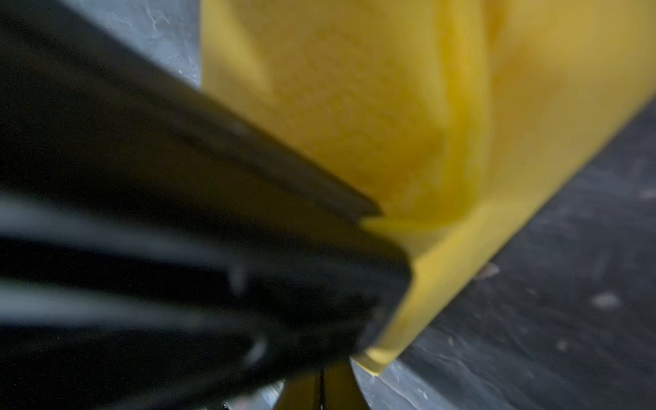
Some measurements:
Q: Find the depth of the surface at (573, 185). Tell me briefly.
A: It's roughly 1.6 inches from the lens.
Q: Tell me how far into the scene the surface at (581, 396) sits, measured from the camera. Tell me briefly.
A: Close to 2.0 inches.
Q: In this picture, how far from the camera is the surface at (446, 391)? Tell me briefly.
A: I'd say 3.0 inches.
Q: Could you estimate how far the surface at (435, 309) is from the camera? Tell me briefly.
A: Around 2.7 inches.
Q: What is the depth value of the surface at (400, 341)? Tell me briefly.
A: Its depth is about 3.2 inches.
